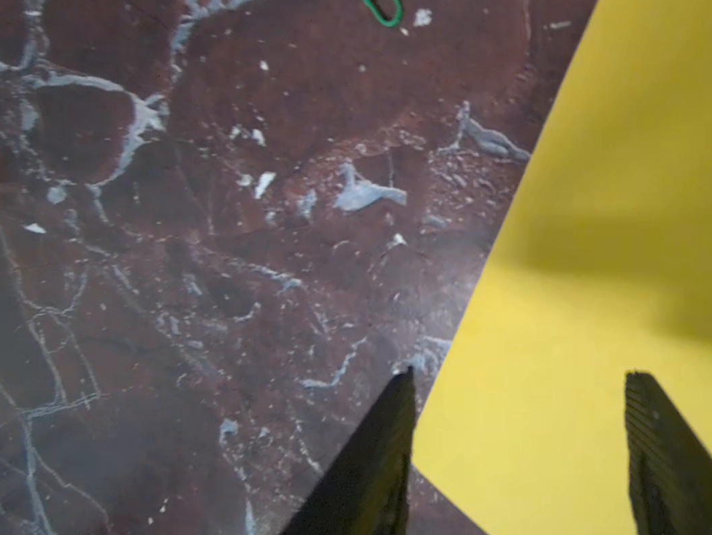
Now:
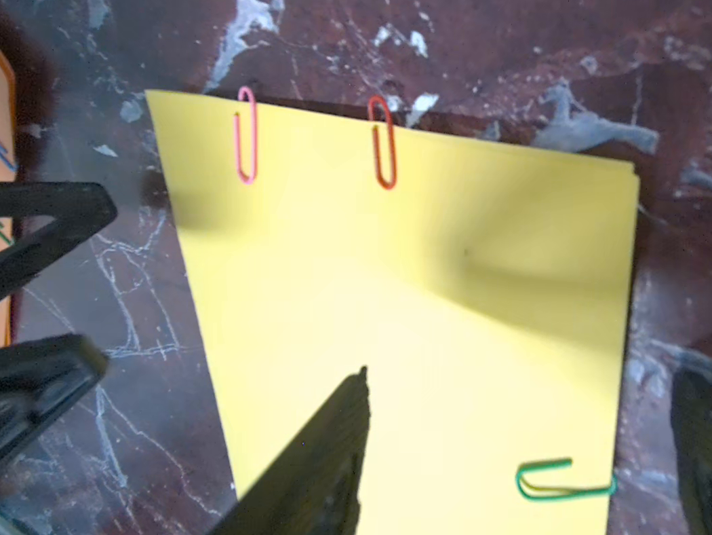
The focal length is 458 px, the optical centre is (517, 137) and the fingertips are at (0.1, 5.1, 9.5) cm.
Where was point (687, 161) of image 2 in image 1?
[424, 209]
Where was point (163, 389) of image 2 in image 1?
[87, 438]
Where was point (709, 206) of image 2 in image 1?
[441, 238]
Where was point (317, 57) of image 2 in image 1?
[193, 148]
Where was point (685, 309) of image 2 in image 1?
[440, 311]
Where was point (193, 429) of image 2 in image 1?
[115, 472]
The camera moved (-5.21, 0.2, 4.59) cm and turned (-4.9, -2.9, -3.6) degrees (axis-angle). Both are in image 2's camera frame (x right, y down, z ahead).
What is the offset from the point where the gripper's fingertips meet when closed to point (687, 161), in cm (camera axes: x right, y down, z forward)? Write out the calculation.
In image 1: (424, 209)
Lens distortion: small
Without the rotation = (424, 209) rotated by (4.9, 2.9, 3.6) degrees = (446, 164)
Parallax in x = 446 − 687 = -241 px
Pixels from centre = 446 − 517 = -71 px
Depth = (focal length × move right − pixels from centre × move ahead) ÷ parallax = (458 × (-5.21) − (-71) × 4.59) ÷ (-241) = (-2386.18 − (-325.89)) ÷ (-241) = -2060.29 ÷ (-241) = 8.5 cm
Right of the camera = (x − centre x) × depth ÷ focal length = (687 − 517) × 8.5 ÷ 458 = 3.2 cm
Down from the camera = (y − centre y) × depth ÷ focal length = (161 − 137) × 8.5 ÷ 458 = 0.4 cm
From the fingertips = (right, down, depth) − fingertips = (3.2, 0.4, 8.5) − (0.1, 5.1, 9.5) = (3.1, -4.7, -1.0) cm
Between the fingers? no
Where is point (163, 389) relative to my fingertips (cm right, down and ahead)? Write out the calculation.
In image 1: (87, 438)
Lens distortion: small, but non-square pixels can throw off triangulation
Depth ≈ 19.6 cm
Right of the camera ≈ -15.2 cm
Down from the camera ≈ 10.1 cm
From the fingertips = (right, down, depth) − fingertips = (-15.2, 10.1, 19.6) − (0.1, 5.1, 9.5) = (-15.3, 5.0, 10.1) cm
Between the fingers? no
